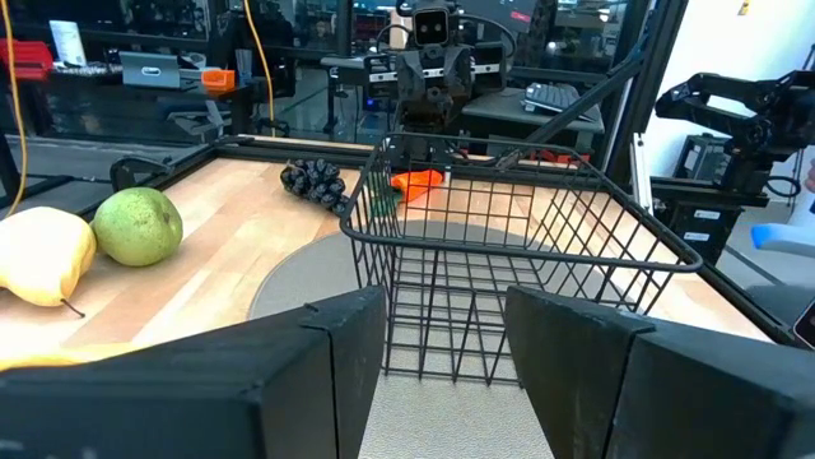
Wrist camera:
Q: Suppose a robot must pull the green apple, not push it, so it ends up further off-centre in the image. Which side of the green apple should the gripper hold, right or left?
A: left
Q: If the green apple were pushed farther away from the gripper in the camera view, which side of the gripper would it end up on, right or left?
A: left
